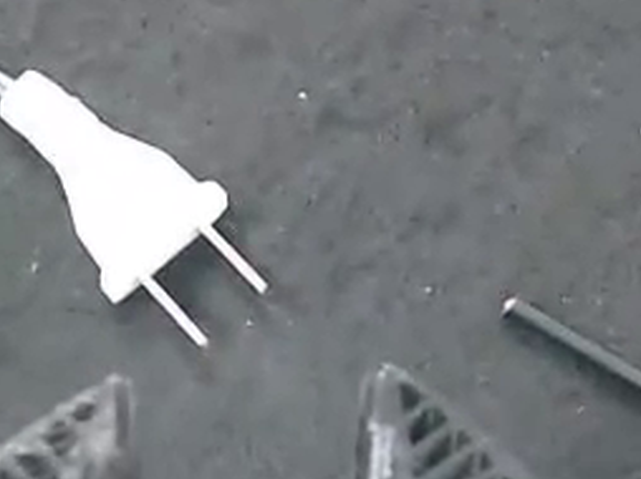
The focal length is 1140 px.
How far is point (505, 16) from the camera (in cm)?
20.0
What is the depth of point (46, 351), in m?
0.186
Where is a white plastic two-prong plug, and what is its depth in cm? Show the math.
Position in the image: (137, 202)
Opposite edges: (93, 257), (160, 150)
Apparent size = √((160 - 93)² + (257 - 150)²) = 126 px
Real size ≈ 2.0 cm
Depth = focal length · real size / apparent size = 1140 · 2.0 / 126 = 18.1 cm
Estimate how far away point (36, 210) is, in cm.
19.1
